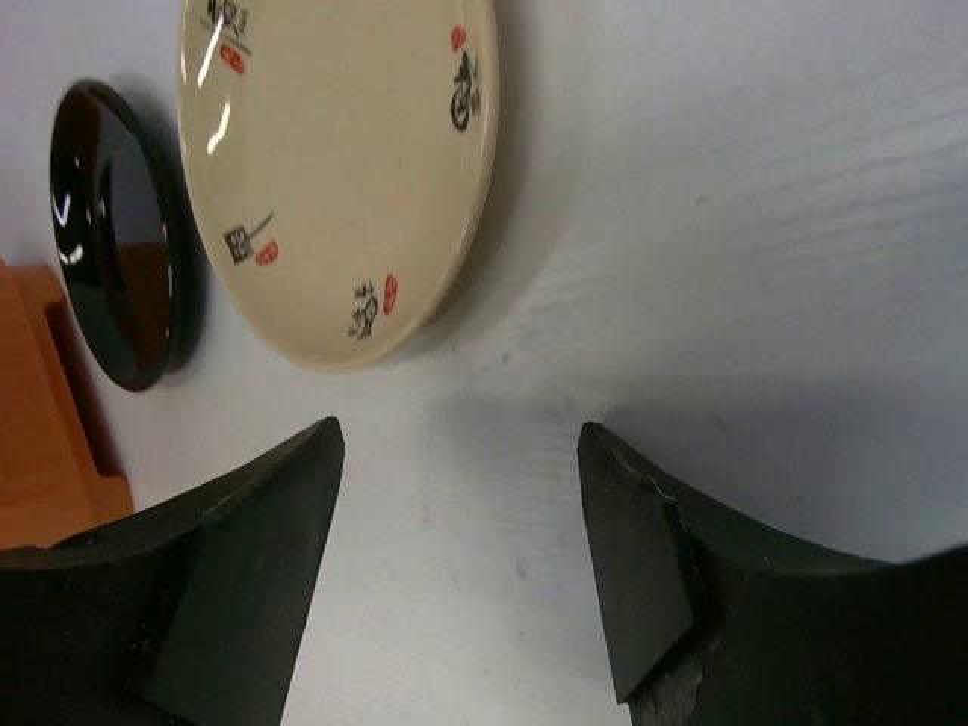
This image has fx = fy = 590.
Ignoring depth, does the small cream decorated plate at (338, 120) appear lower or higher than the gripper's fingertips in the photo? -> The small cream decorated plate at (338, 120) is higher in the photo.
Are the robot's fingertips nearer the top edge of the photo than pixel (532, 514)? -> Yes.
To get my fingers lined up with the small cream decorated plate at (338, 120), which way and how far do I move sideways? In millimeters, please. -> Maybe 40mm left.
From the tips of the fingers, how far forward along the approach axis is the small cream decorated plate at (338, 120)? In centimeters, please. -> That'd be 10cm.
